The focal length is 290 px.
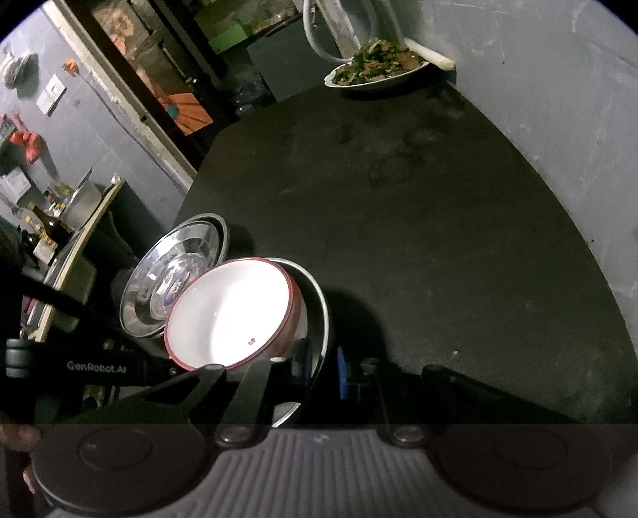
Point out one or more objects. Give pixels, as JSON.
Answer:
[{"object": "bottle", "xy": [48, 227]}]

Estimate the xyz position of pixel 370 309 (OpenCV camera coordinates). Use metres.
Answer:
(0.034, 0.026, 0.216)

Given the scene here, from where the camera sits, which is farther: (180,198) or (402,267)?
(180,198)

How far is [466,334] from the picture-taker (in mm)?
175

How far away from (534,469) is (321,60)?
4.287 ft

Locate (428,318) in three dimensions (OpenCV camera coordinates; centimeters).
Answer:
(7.1, 3.0, 19.3)

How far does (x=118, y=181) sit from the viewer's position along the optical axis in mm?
957

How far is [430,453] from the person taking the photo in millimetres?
46

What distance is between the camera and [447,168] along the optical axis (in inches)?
10.48

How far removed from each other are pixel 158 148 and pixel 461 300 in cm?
110.1

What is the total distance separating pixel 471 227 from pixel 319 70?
1140 mm

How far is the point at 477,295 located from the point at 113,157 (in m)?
1.250

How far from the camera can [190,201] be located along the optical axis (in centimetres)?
46.3

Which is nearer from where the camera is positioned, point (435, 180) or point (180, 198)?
point (435, 180)

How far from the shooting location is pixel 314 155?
1.233 feet

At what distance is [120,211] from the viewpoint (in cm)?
108.0

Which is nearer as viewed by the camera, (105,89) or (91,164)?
(105,89)

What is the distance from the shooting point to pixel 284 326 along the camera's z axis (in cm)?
14.9
